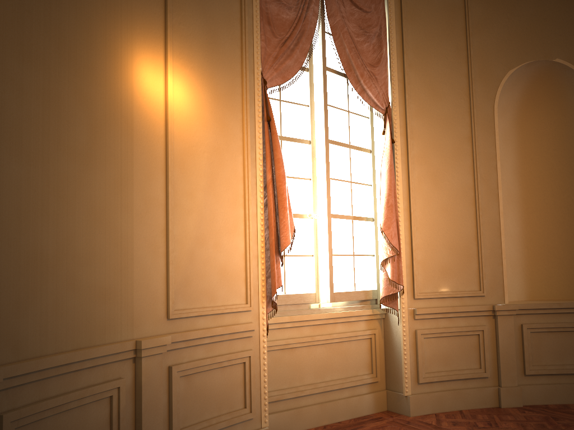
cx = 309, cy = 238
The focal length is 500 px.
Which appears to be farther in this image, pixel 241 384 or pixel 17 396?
pixel 241 384

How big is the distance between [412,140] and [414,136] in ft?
0.15

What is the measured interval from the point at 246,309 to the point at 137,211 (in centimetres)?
104

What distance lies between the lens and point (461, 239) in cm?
444

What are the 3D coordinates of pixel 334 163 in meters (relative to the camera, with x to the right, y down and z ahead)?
(0.21, -0.62, 4.15)

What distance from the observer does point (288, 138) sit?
158 inches

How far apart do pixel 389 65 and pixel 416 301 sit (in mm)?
2078

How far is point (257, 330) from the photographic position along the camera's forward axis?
3406mm

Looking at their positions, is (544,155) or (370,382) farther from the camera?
(544,155)

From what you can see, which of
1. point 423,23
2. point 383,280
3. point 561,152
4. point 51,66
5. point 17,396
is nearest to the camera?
point 17,396

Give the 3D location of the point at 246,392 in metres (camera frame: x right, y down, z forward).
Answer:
(-0.42, 1.02, 3.28)

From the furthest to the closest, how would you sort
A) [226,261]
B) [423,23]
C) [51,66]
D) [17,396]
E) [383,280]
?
[423,23] → [383,280] → [226,261] → [51,66] → [17,396]

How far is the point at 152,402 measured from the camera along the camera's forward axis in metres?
2.62

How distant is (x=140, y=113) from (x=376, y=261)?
2436 millimetres

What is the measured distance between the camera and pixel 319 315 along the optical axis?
157 inches

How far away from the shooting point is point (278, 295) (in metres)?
3.83

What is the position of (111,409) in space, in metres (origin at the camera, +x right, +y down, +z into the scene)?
(-0.97, 0.84, 2.44)

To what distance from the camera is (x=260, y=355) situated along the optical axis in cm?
341

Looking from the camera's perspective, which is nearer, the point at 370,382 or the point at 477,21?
the point at 370,382

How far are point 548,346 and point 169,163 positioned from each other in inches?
143

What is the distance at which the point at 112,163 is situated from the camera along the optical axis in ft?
8.34

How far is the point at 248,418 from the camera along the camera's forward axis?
3.26 m

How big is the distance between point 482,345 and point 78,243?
344cm
